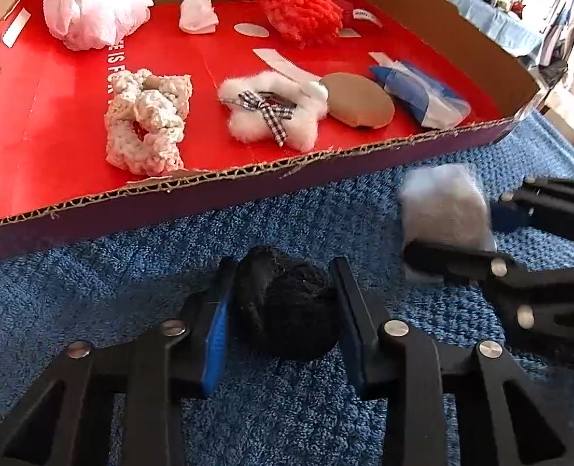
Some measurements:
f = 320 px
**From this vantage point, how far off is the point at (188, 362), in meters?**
0.074 m

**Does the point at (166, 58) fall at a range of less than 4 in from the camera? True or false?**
False

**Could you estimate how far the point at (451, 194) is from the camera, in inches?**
5.6 in

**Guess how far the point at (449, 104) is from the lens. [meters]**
0.199 m

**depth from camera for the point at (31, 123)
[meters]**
0.120 m

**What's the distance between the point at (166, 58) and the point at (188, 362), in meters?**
0.200 m

